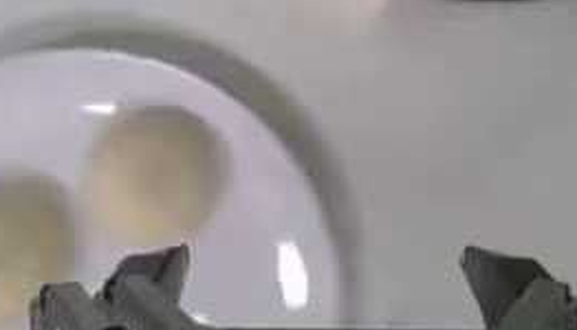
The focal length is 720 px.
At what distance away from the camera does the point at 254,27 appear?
454 millimetres

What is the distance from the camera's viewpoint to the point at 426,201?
479 mm

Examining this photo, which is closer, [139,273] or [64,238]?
[139,273]

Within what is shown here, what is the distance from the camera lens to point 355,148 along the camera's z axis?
0.469 metres

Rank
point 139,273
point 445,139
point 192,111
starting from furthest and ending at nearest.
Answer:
point 445,139, point 192,111, point 139,273

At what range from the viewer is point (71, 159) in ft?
1.425

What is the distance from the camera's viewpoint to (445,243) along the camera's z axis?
1.583ft

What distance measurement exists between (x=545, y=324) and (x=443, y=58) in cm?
33.0

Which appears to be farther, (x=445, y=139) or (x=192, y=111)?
(x=445, y=139)

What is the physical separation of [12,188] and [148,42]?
11.9 cm

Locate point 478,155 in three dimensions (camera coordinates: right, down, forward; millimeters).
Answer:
(127, -7, 481)

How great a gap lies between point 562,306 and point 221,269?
0.304m

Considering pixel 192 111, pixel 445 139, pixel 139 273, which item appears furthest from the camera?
pixel 445 139

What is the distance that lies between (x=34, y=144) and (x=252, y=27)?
0.150 m

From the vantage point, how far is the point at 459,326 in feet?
1.608

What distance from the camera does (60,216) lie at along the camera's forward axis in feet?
1.440

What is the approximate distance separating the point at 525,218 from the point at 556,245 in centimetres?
2.9

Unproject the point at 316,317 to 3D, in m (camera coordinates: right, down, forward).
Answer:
(0.017, 0.095, 0.465)

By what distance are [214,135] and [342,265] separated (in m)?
0.117

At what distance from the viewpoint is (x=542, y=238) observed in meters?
0.492

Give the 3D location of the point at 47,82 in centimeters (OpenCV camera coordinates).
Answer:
(-14.0, -4.8, 41.7)

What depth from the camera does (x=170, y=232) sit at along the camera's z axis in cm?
45.0
